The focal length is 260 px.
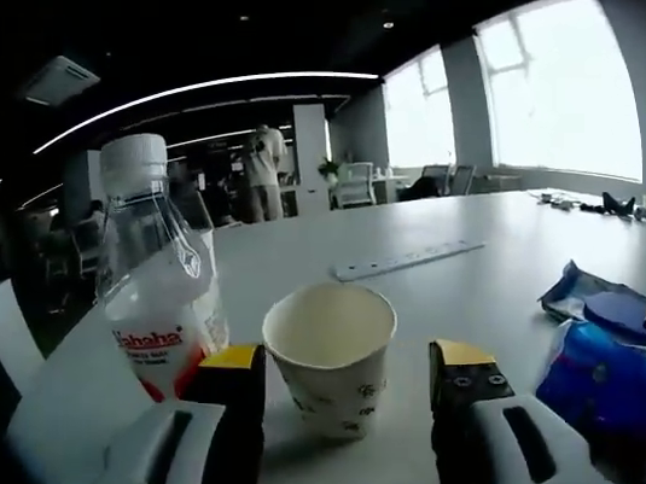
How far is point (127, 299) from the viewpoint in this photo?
0.240ft

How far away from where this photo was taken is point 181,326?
8.1 centimetres

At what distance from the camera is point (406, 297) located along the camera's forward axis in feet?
0.934

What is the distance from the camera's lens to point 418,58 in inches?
116.70

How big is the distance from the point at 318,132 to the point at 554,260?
564.1 centimetres

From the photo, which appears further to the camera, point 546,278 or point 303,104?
point 303,104

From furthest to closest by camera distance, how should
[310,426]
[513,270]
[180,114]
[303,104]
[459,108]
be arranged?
[303,104] > [180,114] > [459,108] > [513,270] > [310,426]

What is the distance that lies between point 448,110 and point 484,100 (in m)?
0.681

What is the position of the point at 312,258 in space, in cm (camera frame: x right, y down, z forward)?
(-1.9, 3.0, 45.8)

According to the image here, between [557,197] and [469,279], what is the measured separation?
1.023 meters

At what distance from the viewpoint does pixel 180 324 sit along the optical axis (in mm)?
81

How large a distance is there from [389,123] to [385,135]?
0.784 ft

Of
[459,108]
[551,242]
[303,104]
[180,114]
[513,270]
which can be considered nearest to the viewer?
[513,270]

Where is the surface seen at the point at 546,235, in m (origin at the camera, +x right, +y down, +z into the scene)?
(0.492, -0.011, 0.405)

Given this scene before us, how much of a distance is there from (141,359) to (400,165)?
4465 mm

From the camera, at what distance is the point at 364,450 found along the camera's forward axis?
0.367ft

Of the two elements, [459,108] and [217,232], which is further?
[459,108]

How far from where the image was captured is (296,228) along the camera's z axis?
28.38 inches

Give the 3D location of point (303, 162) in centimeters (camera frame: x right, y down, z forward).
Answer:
(-43.5, -174.1, 541.2)

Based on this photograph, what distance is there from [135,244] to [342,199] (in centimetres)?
317.5

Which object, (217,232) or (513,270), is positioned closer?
(513,270)

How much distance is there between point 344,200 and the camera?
3201mm

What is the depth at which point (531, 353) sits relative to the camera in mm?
146
